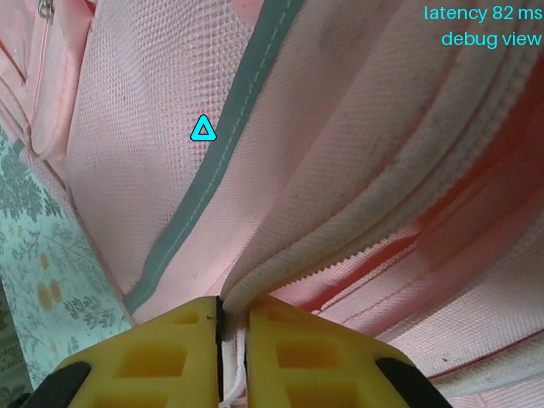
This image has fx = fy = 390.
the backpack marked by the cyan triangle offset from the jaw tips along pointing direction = 2 inches
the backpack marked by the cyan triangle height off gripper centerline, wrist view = up: 1 inch
